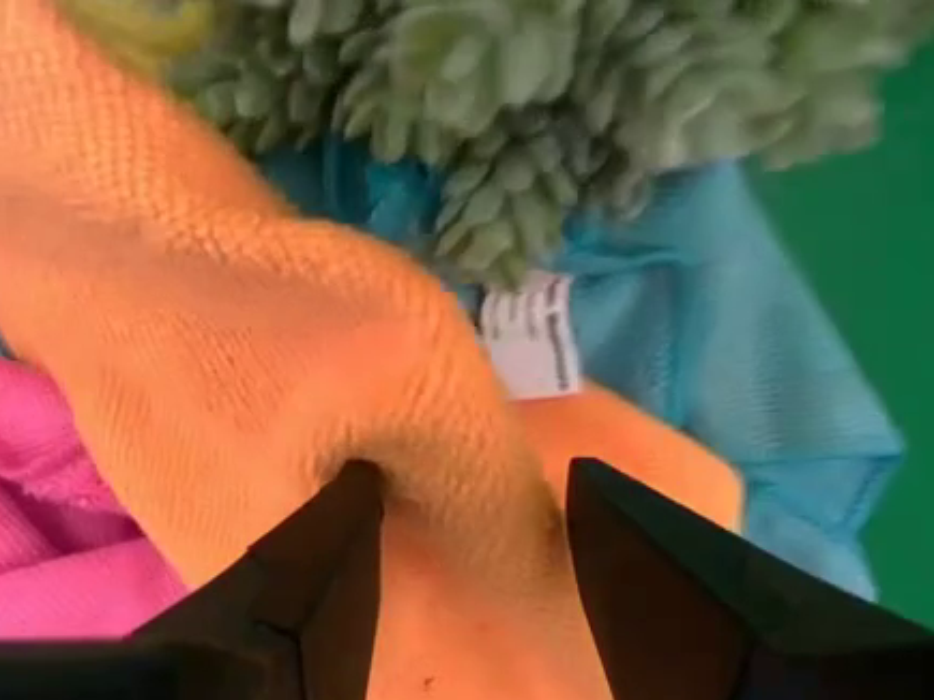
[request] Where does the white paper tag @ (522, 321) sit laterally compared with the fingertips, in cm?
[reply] 1.3 right
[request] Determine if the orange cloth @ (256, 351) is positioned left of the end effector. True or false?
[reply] true
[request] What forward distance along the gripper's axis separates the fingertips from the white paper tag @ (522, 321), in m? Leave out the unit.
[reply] 0.037
